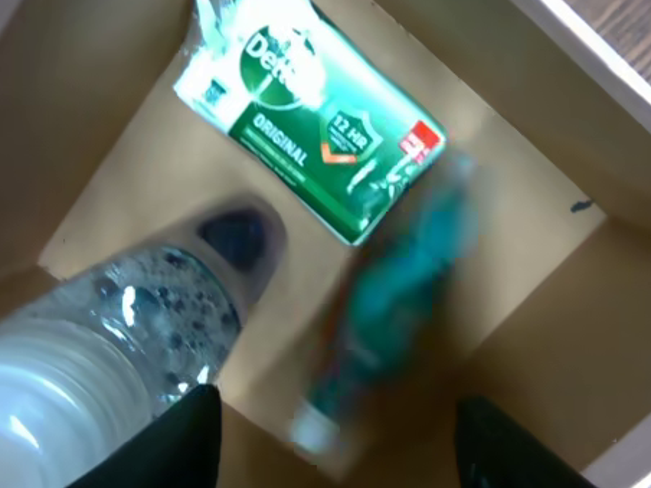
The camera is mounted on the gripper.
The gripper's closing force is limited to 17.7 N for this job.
Quick one: depth of the blurred teal tube near (399, 292) (metres)? Round it.
0.21 m
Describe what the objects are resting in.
They are lying inside an open brown cardboard box.
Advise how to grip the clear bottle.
Gently, without squeezing it hard.
Guess how far the green soap packet near (304, 111) is from the lens. Report lengths in metres. Round it.
0.16 m
Check whether the distance from the camera to the surface at (138, 192) exceeds 0.42 m.
no
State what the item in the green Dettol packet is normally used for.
Washing hands and body.
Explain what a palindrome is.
A palindrome is a word or phrase that reads the same forwards and backwards.
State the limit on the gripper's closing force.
17.7 N
